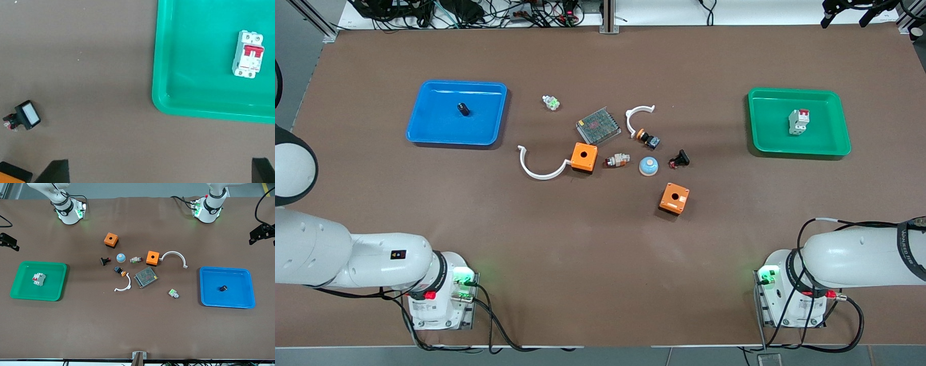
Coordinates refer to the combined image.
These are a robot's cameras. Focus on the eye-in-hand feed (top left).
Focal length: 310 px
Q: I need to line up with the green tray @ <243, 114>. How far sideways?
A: right 0.129 metres
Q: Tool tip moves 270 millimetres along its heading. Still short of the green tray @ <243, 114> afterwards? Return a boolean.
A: true
